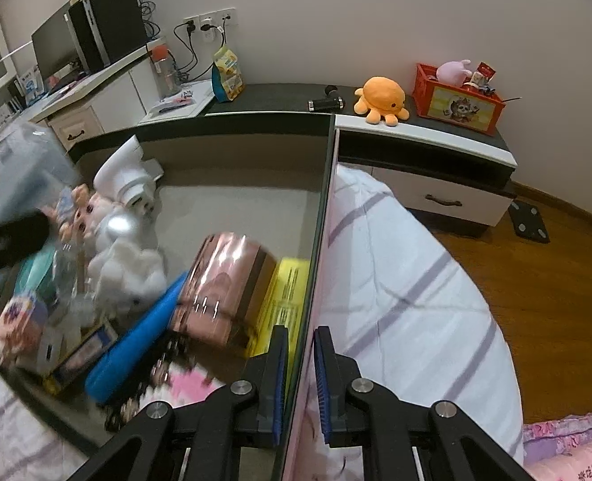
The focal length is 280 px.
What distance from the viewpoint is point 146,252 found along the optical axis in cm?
14.3

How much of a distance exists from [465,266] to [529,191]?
30.90 inches

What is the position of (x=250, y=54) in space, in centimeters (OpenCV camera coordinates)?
(-19.2, -80.1, 97.2)

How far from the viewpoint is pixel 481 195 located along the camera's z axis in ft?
2.783

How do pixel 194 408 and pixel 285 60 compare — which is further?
pixel 285 60

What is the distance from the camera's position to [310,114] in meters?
0.185

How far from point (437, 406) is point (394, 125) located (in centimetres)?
91.3

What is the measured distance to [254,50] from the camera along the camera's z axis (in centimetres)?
95.4

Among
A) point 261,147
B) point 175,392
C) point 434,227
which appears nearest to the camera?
point 175,392

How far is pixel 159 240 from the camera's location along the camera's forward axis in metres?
0.194

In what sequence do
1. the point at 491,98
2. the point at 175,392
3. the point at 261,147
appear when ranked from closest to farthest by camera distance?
the point at 175,392 < the point at 261,147 < the point at 491,98

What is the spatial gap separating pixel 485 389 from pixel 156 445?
0.165 metres

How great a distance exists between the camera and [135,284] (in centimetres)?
13.4

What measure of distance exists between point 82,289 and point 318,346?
0.542 ft

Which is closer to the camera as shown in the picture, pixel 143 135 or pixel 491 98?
pixel 143 135

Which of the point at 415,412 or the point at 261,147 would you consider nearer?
the point at 415,412

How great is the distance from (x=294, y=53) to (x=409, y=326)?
1.154m

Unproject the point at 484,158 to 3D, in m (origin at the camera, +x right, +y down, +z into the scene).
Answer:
(0.640, -0.296, 0.751)

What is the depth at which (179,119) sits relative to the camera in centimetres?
19.9

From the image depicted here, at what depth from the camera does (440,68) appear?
2.500 feet

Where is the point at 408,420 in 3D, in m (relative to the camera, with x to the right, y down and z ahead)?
(0.032, 0.050, 0.061)

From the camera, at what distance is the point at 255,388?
0.073 meters

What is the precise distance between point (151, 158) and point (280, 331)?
0.213 meters
